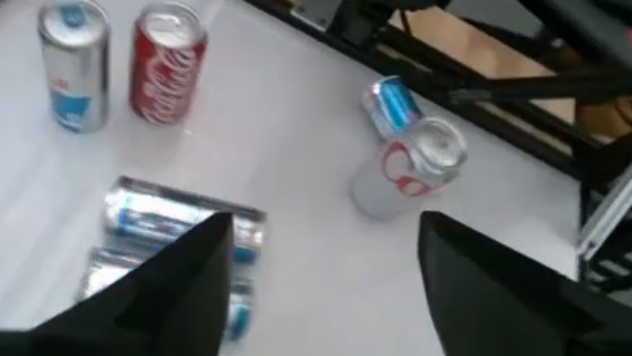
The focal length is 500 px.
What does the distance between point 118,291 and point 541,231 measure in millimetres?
638

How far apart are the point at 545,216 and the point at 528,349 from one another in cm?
62.8

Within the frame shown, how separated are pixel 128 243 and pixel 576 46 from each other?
716 millimetres

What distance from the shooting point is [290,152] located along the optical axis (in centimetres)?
54.1

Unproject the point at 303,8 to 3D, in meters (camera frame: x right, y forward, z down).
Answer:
(-0.018, 0.611, -0.214)

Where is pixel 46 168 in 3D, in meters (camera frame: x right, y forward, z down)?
(-0.248, 0.435, -0.008)

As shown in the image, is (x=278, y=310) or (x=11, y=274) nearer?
(x=11, y=274)

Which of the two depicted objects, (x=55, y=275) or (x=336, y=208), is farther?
(x=336, y=208)

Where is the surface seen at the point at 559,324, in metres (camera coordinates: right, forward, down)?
(0.029, 0.064, 0.018)

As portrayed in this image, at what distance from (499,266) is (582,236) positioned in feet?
2.097

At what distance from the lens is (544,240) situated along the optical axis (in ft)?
2.052

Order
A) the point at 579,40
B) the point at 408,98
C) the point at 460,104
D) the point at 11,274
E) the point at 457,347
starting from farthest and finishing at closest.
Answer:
the point at 579,40, the point at 460,104, the point at 408,98, the point at 11,274, the point at 457,347

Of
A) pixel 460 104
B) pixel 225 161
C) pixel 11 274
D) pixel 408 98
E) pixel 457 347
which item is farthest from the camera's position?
pixel 460 104

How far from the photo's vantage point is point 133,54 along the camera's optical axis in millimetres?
417

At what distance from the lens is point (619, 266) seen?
797 millimetres

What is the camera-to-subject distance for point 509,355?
0.074 meters

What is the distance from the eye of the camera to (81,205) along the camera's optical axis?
0.435 metres

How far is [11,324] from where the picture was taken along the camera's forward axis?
380mm

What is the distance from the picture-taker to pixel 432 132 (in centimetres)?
46.2

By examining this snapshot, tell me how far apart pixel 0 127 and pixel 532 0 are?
74.8cm

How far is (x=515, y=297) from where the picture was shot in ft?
0.235

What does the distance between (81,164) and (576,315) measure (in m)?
0.461

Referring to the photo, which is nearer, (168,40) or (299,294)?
(168,40)
